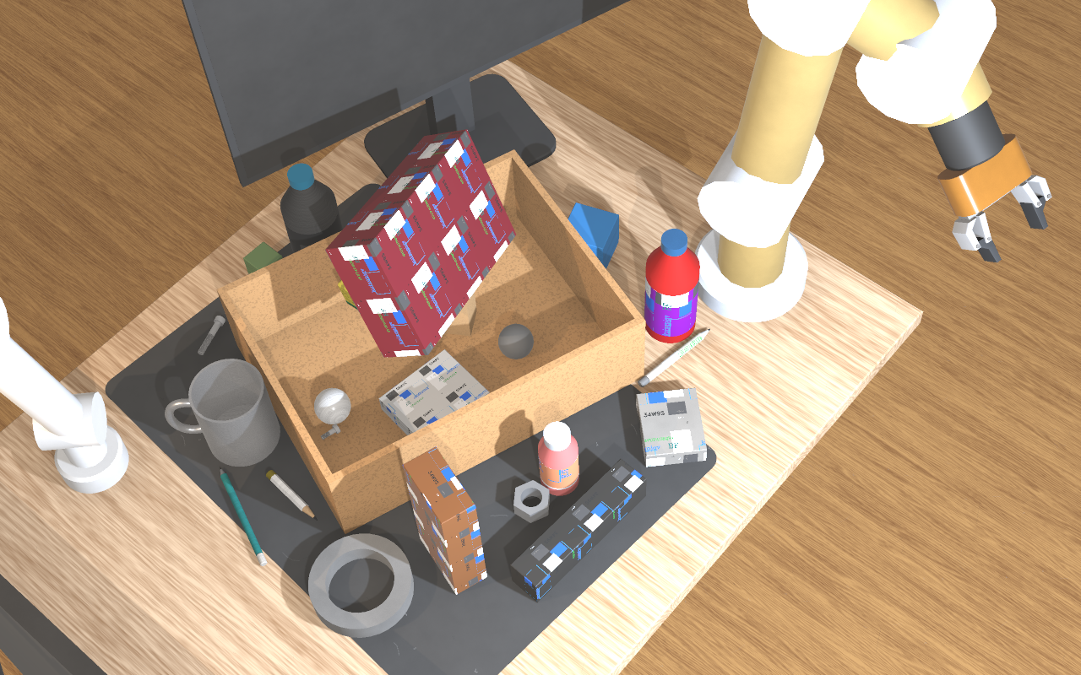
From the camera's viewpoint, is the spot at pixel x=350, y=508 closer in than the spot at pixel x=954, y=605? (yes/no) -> Yes
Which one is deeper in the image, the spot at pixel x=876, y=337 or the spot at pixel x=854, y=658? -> Ranking the spot at pixel x=854, y=658 and the spot at pixel x=876, y=337 by depth, the farther comes out as the spot at pixel x=854, y=658.
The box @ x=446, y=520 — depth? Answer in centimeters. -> The camera sees the box @ x=446, y=520 at a depth of 154 cm.
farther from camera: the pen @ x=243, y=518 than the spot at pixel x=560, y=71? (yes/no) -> No
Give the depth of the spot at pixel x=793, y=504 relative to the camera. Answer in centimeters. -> The camera sees the spot at pixel x=793, y=504 at a depth of 271 cm.
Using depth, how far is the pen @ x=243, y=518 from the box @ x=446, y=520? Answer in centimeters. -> Measured point to point, the pen @ x=243, y=518 and the box @ x=446, y=520 are 31 cm apart.
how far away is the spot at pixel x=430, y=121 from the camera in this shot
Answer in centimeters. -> The camera sees the spot at pixel x=430, y=121 at a depth of 201 cm.
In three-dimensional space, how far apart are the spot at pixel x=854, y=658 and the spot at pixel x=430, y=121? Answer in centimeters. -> In the real scene, the spot at pixel x=854, y=658 and the spot at pixel x=430, y=121 are separated by 119 cm, point to point.
